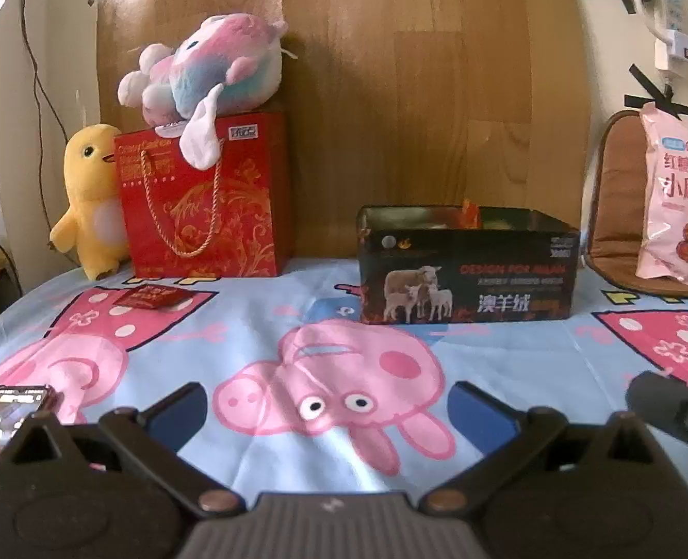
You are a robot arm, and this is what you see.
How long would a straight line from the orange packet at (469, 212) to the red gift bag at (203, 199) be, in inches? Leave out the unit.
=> 12
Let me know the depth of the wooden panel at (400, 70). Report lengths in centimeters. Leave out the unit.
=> 44
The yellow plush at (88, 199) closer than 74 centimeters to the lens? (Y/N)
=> Y
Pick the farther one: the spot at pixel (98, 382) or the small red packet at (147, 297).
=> small red packet at (147, 297)
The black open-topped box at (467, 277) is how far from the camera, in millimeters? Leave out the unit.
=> 311
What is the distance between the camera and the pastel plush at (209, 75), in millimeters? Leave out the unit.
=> 343
